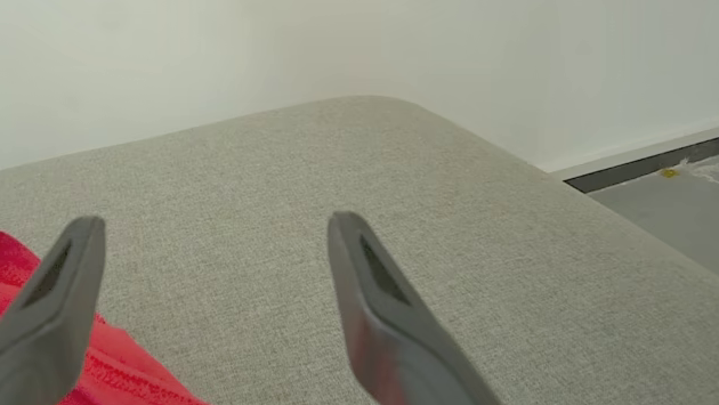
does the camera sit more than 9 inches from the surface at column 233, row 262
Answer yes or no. Yes.
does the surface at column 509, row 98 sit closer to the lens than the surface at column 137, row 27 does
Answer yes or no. No.
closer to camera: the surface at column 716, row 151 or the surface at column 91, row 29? The surface at column 91, row 29.
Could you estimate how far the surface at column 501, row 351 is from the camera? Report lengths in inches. 10.4 inches.
